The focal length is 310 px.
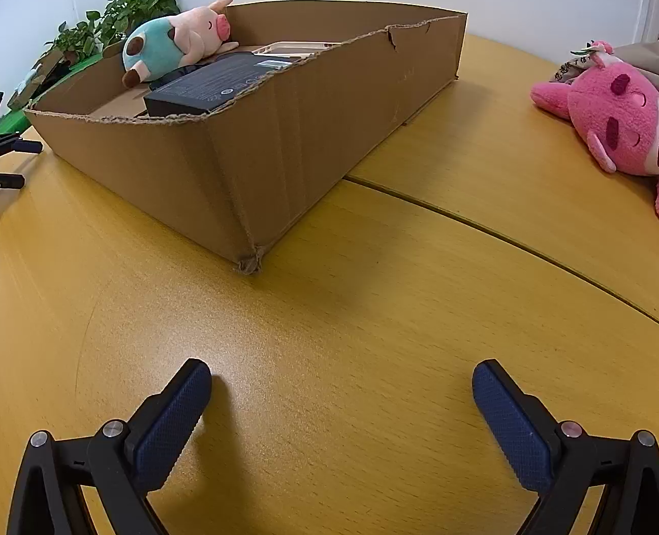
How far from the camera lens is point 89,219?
0.599ft

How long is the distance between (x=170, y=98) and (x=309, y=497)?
0.776 feet

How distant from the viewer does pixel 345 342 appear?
0.12 metres

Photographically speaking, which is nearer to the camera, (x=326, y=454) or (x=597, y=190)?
(x=326, y=454)

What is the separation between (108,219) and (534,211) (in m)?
0.29

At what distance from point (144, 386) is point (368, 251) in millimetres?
124

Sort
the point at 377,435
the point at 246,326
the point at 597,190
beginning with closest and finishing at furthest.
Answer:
the point at 377,435 < the point at 246,326 < the point at 597,190

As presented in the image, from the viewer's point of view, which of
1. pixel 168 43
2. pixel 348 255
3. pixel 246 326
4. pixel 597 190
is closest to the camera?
pixel 246 326

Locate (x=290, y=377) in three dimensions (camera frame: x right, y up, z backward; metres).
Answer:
(-0.016, -0.043, -0.116)

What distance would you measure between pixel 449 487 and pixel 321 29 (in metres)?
0.50

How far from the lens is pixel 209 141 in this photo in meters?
0.09

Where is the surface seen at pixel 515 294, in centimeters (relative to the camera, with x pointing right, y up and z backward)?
(9.1, -1.3, -13.3)

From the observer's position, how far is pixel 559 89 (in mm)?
246

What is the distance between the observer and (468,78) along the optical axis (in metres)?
0.32

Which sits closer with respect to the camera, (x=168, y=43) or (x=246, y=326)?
(x=246, y=326)

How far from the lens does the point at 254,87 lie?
87mm

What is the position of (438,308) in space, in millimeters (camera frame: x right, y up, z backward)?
(48, -18, -131)

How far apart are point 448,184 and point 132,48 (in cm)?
42.2

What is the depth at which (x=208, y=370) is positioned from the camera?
10.9 cm

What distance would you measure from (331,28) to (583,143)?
0.36 metres

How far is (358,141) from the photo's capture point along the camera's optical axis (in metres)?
0.17

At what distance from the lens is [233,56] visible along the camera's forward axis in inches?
8.69

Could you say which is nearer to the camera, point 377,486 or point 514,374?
point 377,486
